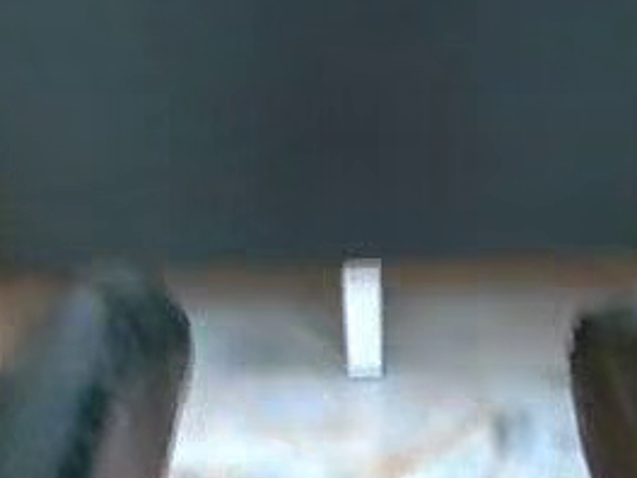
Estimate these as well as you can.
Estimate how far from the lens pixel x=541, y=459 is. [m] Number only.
0.942
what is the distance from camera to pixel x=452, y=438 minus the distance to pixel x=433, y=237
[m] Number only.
0.132
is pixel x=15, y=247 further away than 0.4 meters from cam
yep
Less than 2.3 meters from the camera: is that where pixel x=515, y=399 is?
yep
